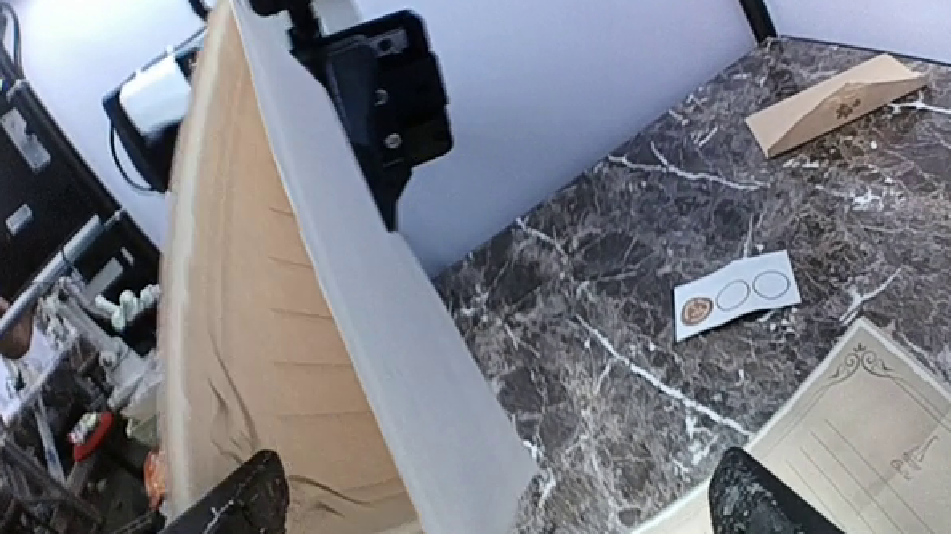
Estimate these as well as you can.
[request] Quick one: fingertip distance to the paper seen at (756, 284)? Use cm. Just the number.
[reply] 40.6
